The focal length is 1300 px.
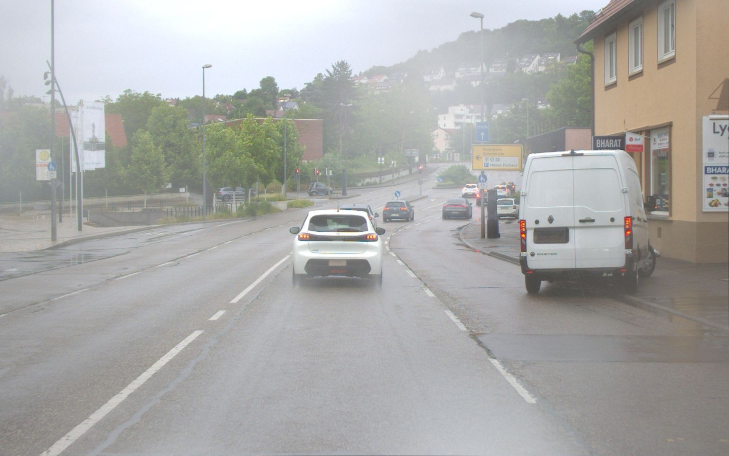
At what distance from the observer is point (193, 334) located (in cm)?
1503

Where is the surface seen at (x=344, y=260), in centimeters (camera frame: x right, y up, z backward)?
(-31, -67, -2338)

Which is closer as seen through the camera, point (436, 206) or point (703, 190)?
point (703, 190)

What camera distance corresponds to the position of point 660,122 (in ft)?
114

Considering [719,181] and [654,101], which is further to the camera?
[654,101]

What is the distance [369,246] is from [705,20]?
453 inches

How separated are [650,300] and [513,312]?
11.6 feet

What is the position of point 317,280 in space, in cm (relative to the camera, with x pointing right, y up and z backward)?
(-80, -102, -2358)

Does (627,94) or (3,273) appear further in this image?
(627,94)

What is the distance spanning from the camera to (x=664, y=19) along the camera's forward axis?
34531mm

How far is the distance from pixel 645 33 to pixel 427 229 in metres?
23.3

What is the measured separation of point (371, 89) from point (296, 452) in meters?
51.6

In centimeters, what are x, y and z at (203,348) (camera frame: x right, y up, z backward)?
(-165, -129, -1352)

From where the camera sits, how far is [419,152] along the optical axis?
5932cm

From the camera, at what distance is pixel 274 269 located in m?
28.5

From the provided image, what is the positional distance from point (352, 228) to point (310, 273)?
1.11m

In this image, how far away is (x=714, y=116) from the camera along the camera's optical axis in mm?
30058

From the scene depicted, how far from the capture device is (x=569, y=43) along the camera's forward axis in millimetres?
58248

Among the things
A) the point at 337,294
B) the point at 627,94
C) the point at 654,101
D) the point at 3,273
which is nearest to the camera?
the point at 337,294

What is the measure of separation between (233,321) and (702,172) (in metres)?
17.2

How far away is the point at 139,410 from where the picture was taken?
31.6 ft

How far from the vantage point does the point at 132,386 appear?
11.0 m

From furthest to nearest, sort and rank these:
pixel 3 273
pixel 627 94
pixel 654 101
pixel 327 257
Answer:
pixel 627 94 > pixel 654 101 > pixel 3 273 > pixel 327 257
